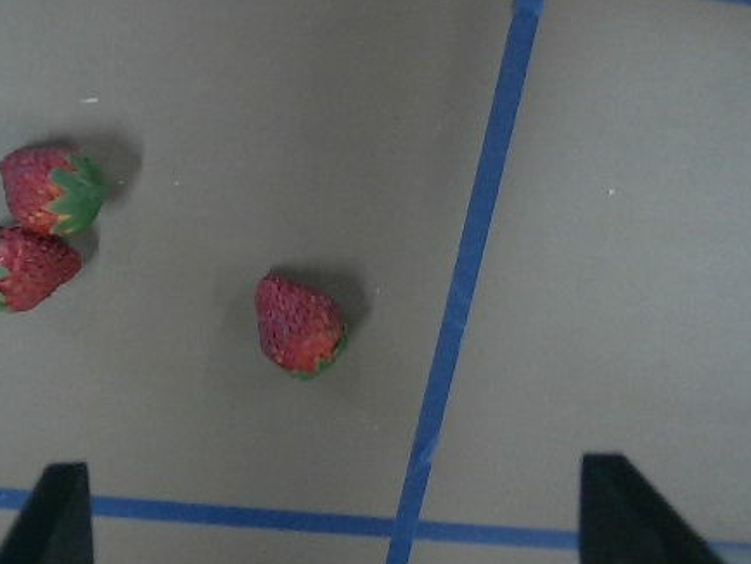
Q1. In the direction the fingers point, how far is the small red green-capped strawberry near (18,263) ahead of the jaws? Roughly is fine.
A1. 11 cm.

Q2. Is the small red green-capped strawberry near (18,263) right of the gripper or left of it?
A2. Left.

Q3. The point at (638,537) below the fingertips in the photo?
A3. Yes.

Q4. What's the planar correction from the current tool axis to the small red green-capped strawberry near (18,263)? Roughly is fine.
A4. 10 cm left; 2 cm up.

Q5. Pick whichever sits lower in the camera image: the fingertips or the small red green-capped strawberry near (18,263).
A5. The fingertips.

